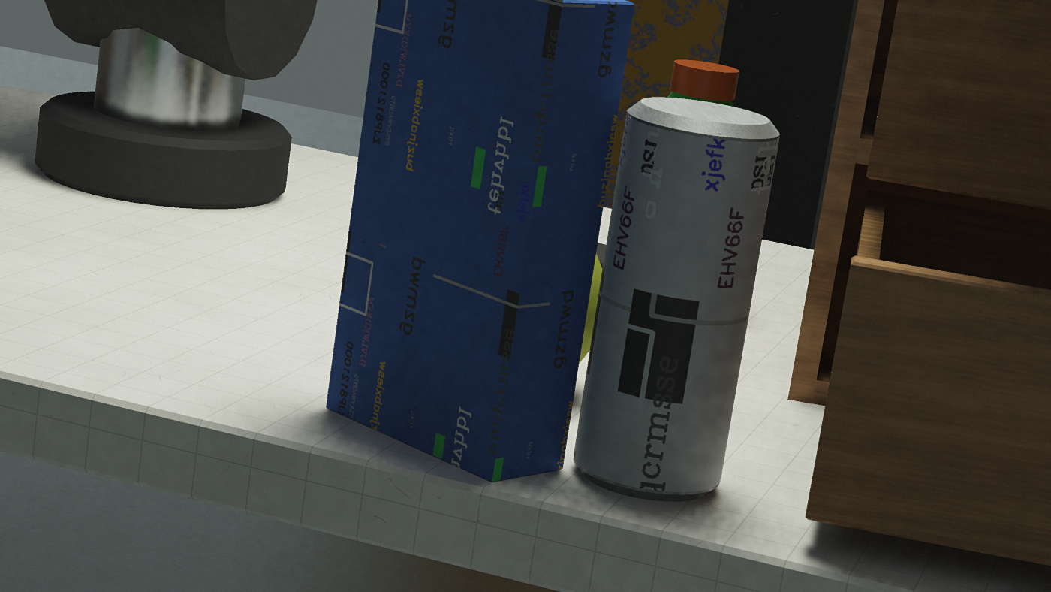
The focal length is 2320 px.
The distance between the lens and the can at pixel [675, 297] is 79 centimeters.
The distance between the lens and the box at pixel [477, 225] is 79 centimeters.
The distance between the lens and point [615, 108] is 79 centimeters.
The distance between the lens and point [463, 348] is 80 centimeters.
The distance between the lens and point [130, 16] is 115 centimeters.
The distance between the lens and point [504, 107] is 78 centimeters.
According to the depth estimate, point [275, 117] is 565 centimeters from the camera.
